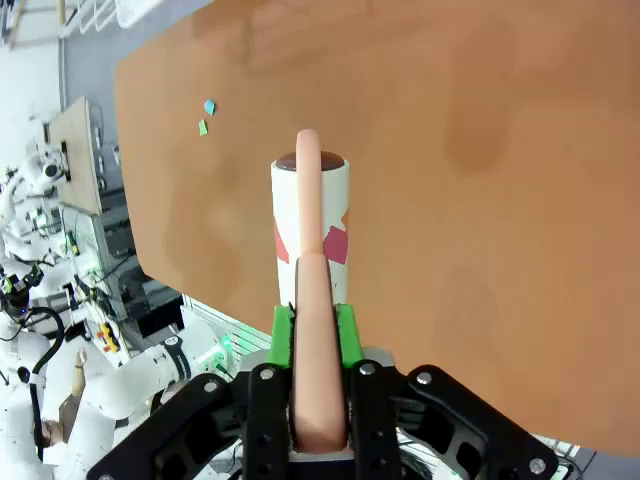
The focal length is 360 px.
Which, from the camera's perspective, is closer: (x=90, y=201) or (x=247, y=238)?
(x=247, y=238)

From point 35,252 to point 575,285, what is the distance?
9.262 ft

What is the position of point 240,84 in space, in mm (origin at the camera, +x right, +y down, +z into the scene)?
(-120, -244, 499)

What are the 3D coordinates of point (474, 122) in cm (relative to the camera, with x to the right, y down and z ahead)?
(15.2, -12.2, 32.1)

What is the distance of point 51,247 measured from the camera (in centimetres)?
208.1

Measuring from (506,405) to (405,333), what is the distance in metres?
0.169

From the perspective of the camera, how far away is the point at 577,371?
0.321 meters

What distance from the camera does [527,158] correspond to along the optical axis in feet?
0.985

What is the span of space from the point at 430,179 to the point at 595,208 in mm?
177

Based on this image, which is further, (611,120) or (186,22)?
(186,22)

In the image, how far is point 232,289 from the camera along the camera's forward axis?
2.204 feet

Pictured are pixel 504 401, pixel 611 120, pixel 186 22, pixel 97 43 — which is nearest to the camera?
pixel 611 120

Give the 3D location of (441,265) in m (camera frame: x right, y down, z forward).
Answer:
(0.137, 0.021, 0.395)

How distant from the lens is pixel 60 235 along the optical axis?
2.143 m

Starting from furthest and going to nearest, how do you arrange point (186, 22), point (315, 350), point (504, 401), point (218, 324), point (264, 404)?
point (218, 324), point (186, 22), point (504, 401), point (315, 350), point (264, 404)

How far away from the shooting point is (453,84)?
12.65 inches

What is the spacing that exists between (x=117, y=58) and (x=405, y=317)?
354.8 centimetres

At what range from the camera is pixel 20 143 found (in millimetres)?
3618

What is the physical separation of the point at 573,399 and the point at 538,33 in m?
0.401

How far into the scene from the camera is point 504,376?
383 millimetres

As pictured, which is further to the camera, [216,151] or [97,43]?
[97,43]

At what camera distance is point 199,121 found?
587 mm

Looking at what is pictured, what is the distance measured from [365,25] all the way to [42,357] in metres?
1.044
